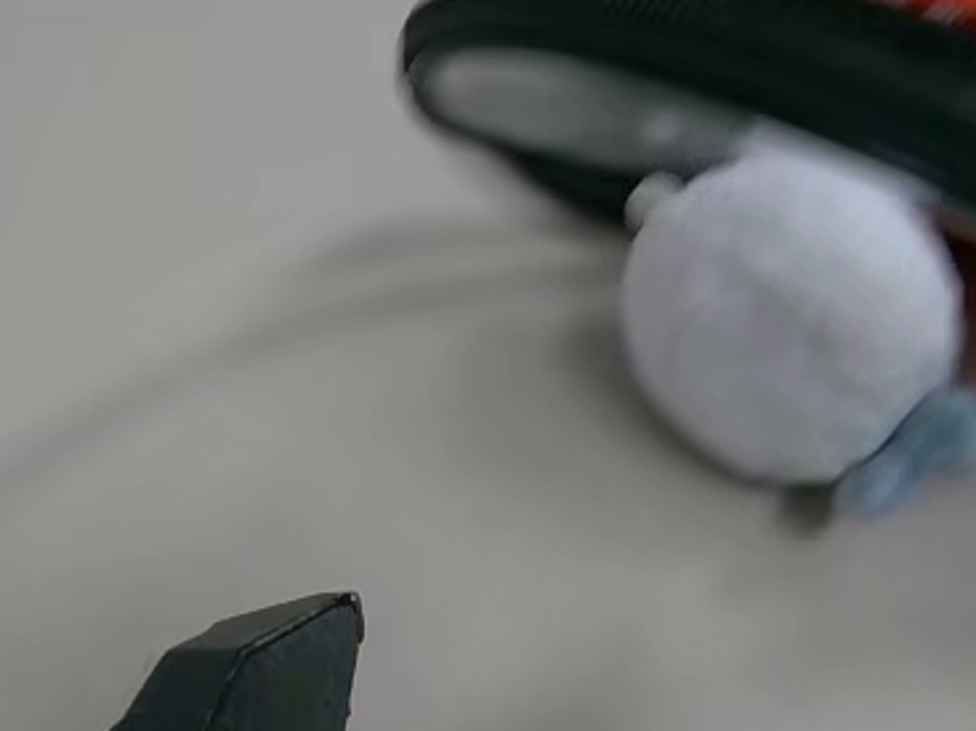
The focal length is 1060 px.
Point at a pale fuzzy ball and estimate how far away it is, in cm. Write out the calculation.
Location: (793, 291)
Edges: (677, 193), (898, 423)
Apparent size = sqrt((898 - 677)^2 + (423 - 193)^2) = 319 px
Real size ≈ 6.2 cm
Distance = focal length * real size / apparent size = 1060 * 6.2 / 319 = 20.6 cm
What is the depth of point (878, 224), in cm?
19.4
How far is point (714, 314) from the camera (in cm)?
19.9
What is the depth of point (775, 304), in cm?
19.3
